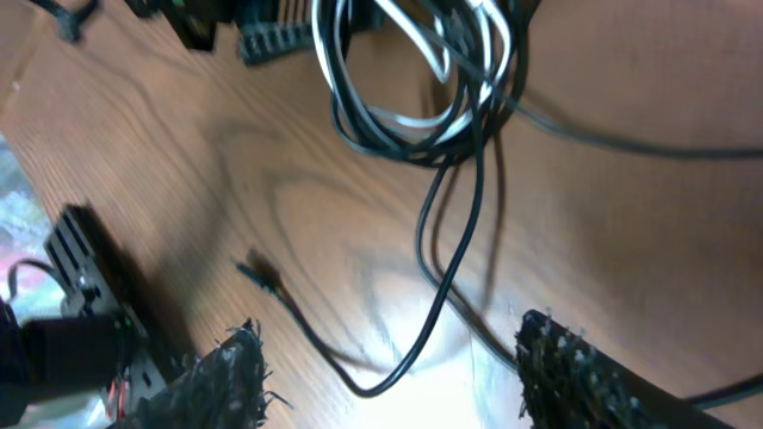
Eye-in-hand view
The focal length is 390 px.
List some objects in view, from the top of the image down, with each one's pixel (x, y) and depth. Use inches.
- white cable: [405, 126]; 10.2 in
- black cable: [458, 303]; 8.8 in
- black cable: [743, 390]; 6.3 in

